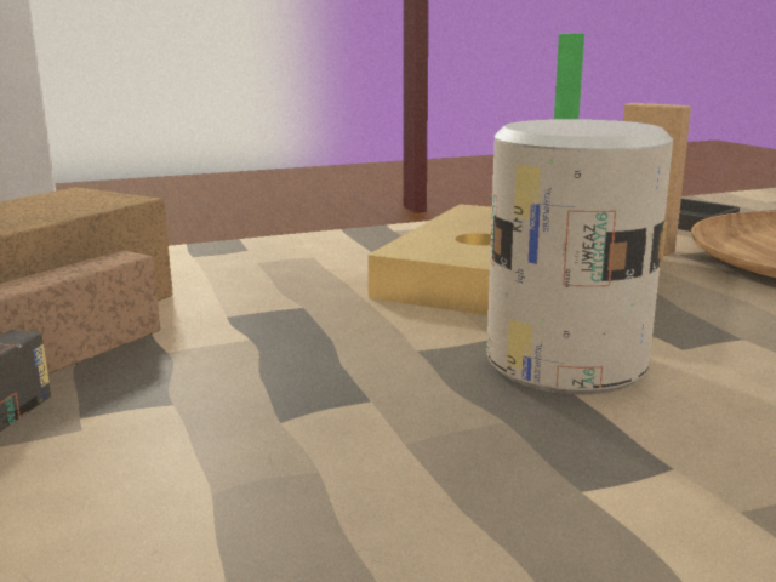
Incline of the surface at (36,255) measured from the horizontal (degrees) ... 90°
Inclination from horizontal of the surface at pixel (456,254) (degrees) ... 0°
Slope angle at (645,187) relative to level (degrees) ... 90°
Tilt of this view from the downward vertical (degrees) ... 72°
